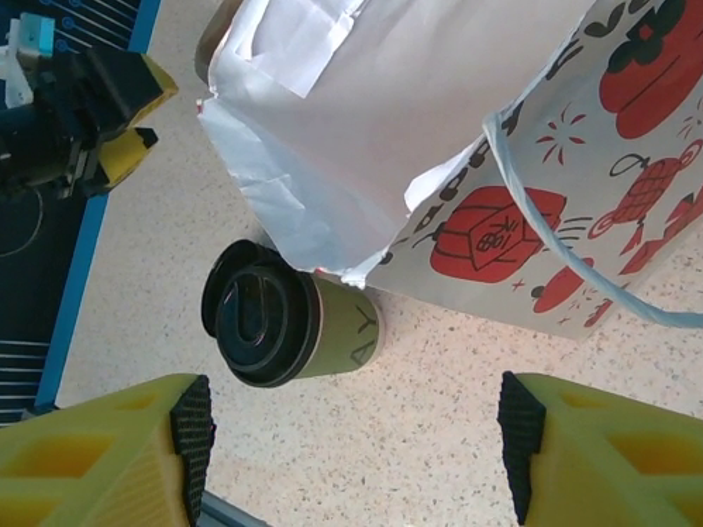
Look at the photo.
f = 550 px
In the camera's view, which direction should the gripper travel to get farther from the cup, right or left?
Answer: right
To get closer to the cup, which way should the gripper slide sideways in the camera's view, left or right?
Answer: left
